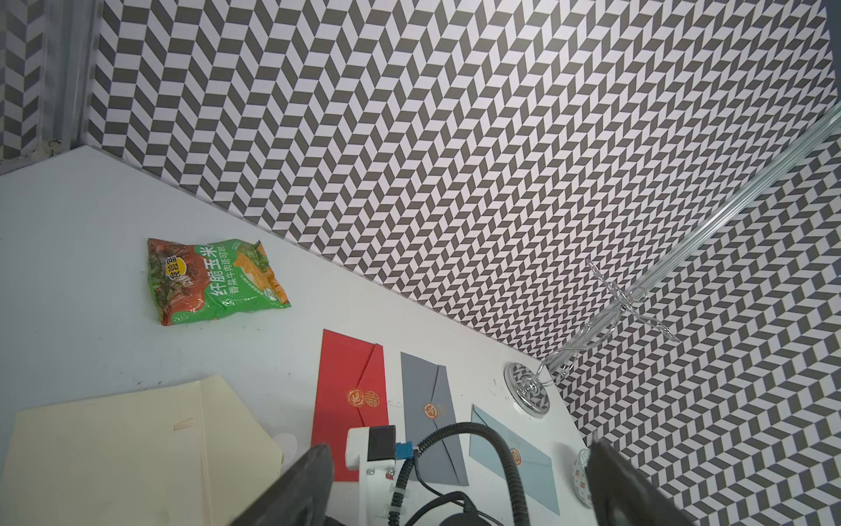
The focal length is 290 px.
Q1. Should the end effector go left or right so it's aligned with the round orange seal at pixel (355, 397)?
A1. Left

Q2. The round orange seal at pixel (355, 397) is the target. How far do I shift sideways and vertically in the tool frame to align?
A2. Left by 14.1cm, then down by 26.6cm

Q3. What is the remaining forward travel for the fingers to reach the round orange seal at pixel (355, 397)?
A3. Approx. 26.9cm

